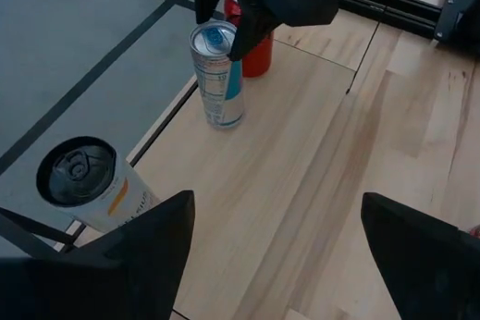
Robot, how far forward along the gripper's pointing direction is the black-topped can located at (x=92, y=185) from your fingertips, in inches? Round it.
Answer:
3 inches.
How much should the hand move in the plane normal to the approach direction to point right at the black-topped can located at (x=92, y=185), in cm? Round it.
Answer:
12 centimetres to the left and 3 centimetres down.
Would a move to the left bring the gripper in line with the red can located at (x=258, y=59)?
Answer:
Yes.
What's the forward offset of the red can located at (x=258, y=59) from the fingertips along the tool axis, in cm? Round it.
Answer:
34 centimetres.
